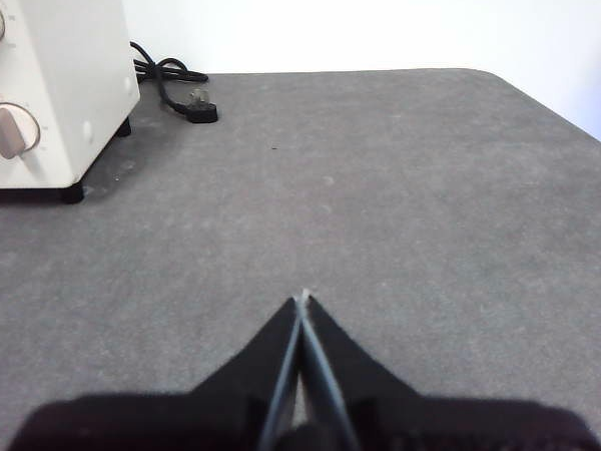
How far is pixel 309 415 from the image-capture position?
11.2 cm

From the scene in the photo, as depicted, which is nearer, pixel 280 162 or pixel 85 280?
pixel 85 280

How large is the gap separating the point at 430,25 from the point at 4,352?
70.2 centimetres

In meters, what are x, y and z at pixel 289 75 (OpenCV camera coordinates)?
(-0.017, -0.243, 0.729)

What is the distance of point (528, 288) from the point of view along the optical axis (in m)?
0.318

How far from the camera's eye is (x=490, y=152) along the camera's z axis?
0.500 m

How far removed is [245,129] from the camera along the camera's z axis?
1.789ft

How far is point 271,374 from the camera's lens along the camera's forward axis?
8.6 centimetres

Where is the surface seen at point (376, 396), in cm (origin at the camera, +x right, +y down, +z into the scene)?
(1.3, 3.0, 7.9)

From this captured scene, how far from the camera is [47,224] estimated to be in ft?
1.211

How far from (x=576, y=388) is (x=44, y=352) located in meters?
0.302

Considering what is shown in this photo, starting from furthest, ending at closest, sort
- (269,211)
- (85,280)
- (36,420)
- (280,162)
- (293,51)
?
(293,51) > (280,162) > (269,211) > (85,280) > (36,420)

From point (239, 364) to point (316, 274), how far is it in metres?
0.238

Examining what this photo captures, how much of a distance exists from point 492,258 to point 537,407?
1.016 feet

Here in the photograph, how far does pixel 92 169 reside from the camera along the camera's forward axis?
17.65 inches

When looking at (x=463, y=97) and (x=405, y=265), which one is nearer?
(x=405, y=265)

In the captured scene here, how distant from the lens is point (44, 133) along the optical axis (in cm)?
33.8

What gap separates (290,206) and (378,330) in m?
0.155

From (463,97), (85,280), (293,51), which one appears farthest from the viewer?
(293,51)

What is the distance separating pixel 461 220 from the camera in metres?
0.387

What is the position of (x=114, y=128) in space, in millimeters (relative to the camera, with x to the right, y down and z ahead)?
(-184, -96, 450)

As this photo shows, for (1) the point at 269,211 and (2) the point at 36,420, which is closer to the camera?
(2) the point at 36,420

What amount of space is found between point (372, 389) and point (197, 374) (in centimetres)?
19.4
